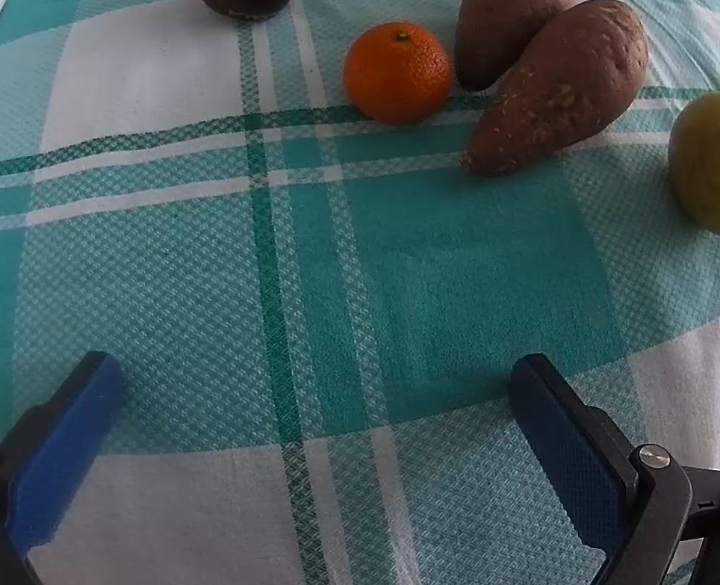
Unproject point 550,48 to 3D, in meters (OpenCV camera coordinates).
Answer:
(0.061, -0.072, 0.119)

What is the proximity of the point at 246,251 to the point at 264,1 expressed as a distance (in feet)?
0.322

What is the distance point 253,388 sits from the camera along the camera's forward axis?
111 mm

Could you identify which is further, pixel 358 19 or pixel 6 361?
pixel 358 19

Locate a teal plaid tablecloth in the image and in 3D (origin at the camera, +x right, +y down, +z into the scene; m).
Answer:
(291,254), at (-0.018, -0.010, 0.123)

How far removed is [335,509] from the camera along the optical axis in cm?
10.4

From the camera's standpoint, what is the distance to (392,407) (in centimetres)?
11.3

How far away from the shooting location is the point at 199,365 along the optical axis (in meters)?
0.112

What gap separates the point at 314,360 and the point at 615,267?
96mm

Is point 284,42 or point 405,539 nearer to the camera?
point 405,539

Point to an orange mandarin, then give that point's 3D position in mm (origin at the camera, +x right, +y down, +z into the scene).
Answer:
[397,72], at (12, -63, 122)

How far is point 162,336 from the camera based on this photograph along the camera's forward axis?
113mm

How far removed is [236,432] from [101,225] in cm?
7.2

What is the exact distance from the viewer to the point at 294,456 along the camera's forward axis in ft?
0.351

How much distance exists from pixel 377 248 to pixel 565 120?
0.068m

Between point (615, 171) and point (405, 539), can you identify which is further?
point (615, 171)

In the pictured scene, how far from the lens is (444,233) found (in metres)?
0.129

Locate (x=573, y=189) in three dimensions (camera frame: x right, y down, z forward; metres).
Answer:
(0.071, -0.032, 0.138)

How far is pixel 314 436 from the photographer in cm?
10.9
